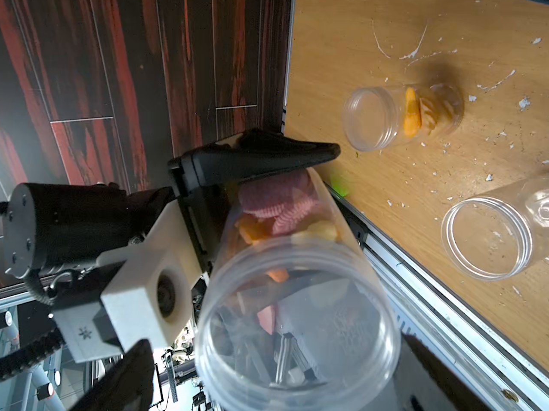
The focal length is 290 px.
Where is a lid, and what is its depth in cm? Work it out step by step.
Location: (294, 353)
Edges: (198, 322), (399, 343)
Apparent size = √((399 - 198)² + (343 - 322)²) = 202 px
Physical size ≈ 6.1 cm
Distance from the camera = focal length · physical size / apparent size = 290 · 6.1 / 202 = 8.8 cm
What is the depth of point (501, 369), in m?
0.348
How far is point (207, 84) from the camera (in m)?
0.676
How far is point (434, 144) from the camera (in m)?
0.381
